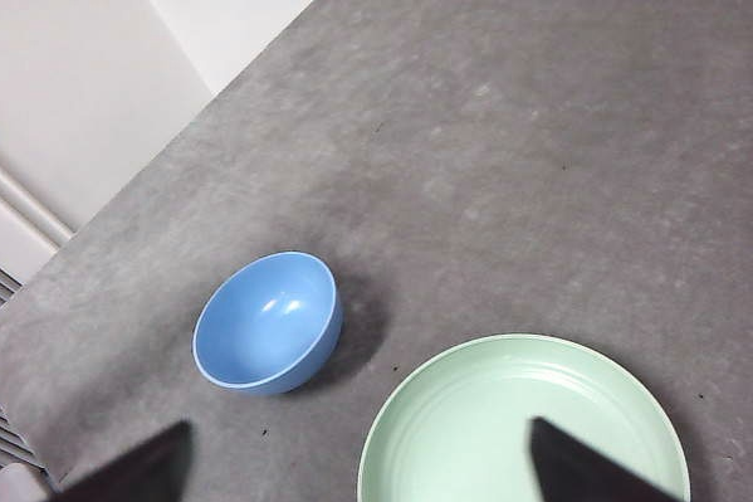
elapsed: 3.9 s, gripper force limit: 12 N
To line the tool tip up with the green plate @ (516, 471), do you move up or down in the image? Answer: down
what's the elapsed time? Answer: 3.9 s
Horizontal alignment with the green plate @ (516, 471) requires moving which way, left or right? Answer: right
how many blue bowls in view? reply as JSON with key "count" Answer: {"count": 1}
Which way must you shift to be aligned with the blue bowl @ (267, 321): left or right? Answer: left
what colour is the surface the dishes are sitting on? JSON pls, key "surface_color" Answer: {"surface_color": "grey"}
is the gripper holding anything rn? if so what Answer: no, nothing held
